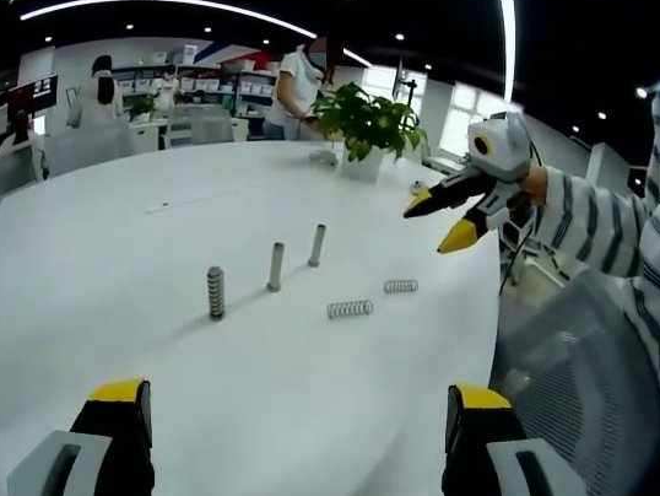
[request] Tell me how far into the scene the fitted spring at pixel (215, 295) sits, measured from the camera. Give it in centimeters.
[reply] about 21.8 centimeters
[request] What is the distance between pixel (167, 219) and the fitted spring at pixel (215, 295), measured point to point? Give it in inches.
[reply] about 10.2 inches
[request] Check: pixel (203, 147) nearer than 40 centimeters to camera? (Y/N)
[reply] N
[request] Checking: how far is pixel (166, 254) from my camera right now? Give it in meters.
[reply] about 0.300 meters
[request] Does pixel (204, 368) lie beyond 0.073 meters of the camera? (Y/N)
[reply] Y
